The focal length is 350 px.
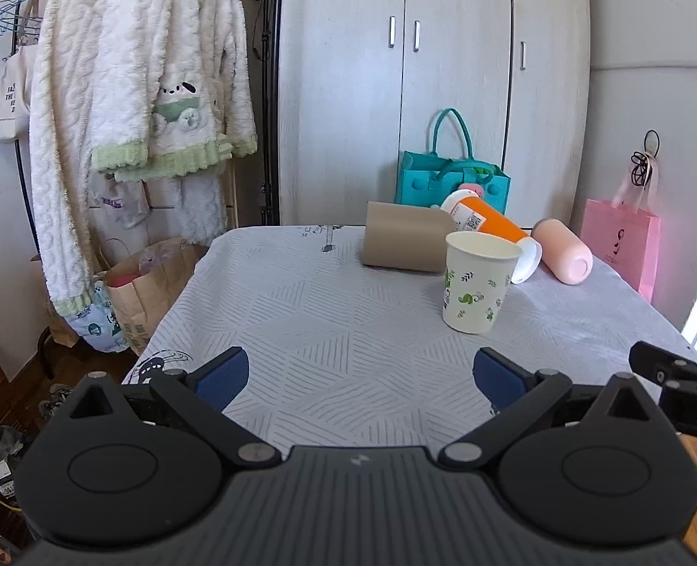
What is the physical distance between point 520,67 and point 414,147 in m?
0.457

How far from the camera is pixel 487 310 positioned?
296 mm

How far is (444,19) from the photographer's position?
780 mm

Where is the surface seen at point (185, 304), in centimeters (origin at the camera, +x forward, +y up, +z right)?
(28.6, -2.0, -14.3)

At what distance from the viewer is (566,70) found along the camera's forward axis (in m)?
0.853

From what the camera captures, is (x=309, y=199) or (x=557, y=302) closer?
(x=557, y=302)

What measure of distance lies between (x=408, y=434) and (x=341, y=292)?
18.8 centimetres

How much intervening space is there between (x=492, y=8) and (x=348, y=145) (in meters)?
0.647

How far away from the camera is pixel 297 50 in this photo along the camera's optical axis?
2.654 feet

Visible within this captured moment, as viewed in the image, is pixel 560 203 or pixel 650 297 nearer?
pixel 650 297

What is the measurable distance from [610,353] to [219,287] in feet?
1.339

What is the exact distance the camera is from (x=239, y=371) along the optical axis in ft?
0.417

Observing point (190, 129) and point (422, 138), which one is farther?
point (422, 138)

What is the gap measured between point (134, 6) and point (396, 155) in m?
0.799

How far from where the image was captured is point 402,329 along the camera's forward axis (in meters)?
0.315

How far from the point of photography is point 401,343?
29.9cm

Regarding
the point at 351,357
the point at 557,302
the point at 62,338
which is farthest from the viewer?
the point at 62,338

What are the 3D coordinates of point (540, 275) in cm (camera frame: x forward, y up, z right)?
(42.1, 0.8, 25.5)

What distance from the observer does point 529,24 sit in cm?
77.9

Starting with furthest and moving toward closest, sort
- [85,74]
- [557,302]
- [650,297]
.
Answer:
1. [650,297]
2. [85,74]
3. [557,302]

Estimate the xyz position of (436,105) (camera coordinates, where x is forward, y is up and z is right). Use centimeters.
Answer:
(91.0, 51.5, 25.5)

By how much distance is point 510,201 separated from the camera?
1071 mm

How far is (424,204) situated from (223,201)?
60.6 centimetres
